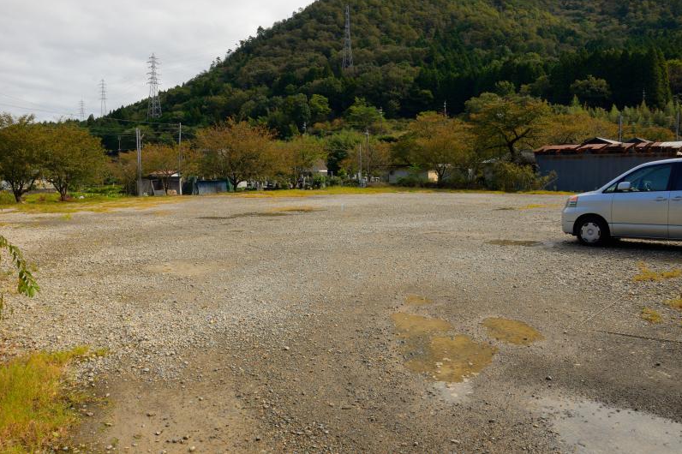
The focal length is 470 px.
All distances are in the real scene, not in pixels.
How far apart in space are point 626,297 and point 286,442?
4.50 metres

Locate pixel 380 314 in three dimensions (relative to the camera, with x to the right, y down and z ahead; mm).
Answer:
(426, 940, 5028)

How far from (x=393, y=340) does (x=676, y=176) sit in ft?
20.6

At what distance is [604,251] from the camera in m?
8.13

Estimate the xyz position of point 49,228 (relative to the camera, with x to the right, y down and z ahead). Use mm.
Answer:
(-8840, 39, 14226)

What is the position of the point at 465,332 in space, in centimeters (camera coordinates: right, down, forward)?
(119, 101, 447)

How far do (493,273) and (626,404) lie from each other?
3672 millimetres

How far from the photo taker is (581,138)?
43026mm

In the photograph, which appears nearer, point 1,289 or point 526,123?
point 1,289

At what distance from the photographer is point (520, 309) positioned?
16.7 ft

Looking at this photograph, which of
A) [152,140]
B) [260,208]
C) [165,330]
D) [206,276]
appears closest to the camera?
[165,330]

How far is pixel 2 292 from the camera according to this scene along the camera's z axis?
19.8ft

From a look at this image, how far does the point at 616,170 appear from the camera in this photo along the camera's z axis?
32436 millimetres

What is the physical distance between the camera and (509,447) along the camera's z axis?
2695 mm

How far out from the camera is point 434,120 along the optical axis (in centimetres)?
5349

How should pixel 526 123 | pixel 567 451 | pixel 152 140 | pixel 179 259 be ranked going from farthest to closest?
pixel 152 140 → pixel 526 123 → pixel 179 259 → pixel 567 451

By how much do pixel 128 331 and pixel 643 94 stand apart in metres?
77.5

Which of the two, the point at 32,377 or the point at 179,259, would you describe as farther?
the point at 179,259

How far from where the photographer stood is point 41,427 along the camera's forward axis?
2.83m

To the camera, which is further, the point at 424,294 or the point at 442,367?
the point at 424,294

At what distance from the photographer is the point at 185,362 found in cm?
388

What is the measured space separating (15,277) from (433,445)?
278 inches

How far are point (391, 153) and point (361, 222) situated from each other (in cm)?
4118
